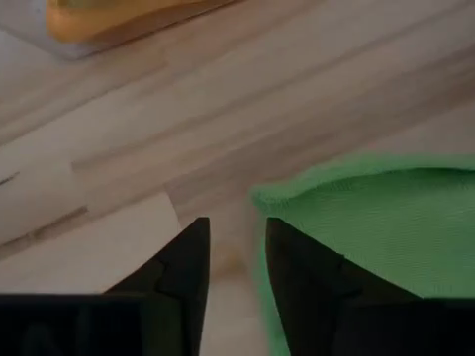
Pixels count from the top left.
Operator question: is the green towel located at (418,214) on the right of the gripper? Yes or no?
Yes
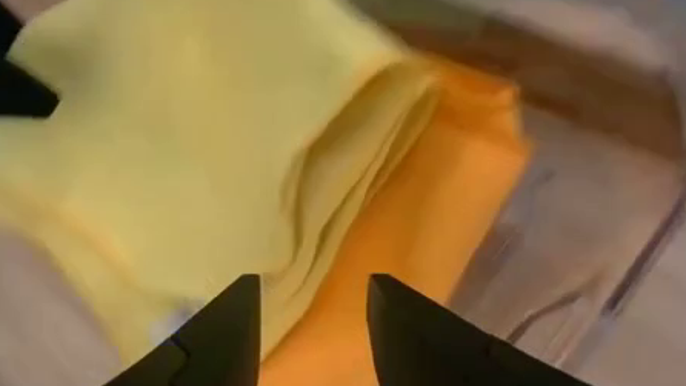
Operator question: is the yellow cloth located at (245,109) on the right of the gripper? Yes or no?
No
